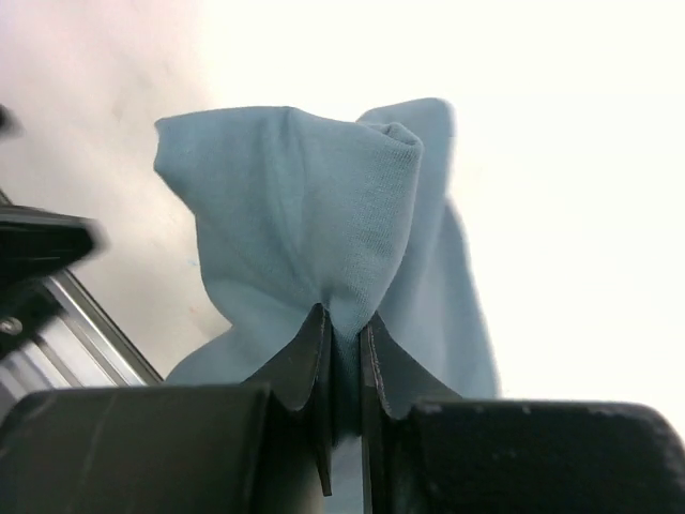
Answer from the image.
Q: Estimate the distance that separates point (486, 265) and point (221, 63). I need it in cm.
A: 28.0 cm or so.
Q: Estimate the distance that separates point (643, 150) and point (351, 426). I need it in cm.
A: 35.3 cm or so.
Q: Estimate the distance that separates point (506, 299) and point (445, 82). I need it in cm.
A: 18.4 cm or so.
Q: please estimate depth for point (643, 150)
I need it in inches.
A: 13.3 in from the camera.
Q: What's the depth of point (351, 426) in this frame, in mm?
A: Somewhere near 113 mm.
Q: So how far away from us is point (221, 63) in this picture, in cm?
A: Roughly 35.7 cm.
